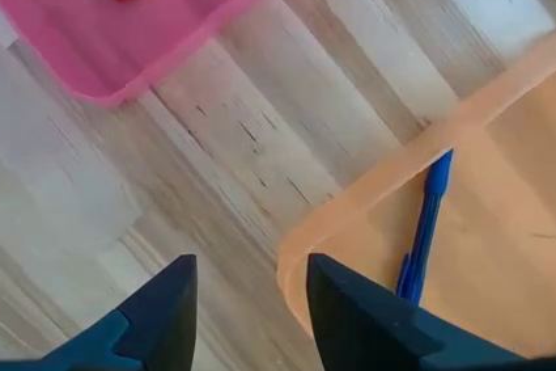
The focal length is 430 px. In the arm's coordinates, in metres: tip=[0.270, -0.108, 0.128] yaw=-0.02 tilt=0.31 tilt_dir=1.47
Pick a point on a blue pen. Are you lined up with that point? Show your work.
Blue pen: at (424, 224)
Spot straight below the gripper: (230, 217)
Gap right in the image: about 0.116 m
Gap up in the image: about -0.004 m
Image right, in the arm's axes = (cos(yaw), sin(yaw)) = (cos(-0.02), sin(-0.02)) = (1.000, -0.020)
Image up, in the arm's axes = (-sin(yaw), cos(yaw)) = (0.020, 1.000)
Move = gap right * image right + gap up * image up = 0.116 * (1.000, -0.020) + (-0.004) * (0.020, 1.000) = (0.116, -0.006) m
Target = tip + move = (0.270, -0.108) + (0.116, -0.006) = (0.386, -0.114) m
Length of the move = sqrt(0.116^2 + (-0.006)^2) = 0.116 m
Lined up (within 0.02 m)? 0.116 >= 0.02, so no
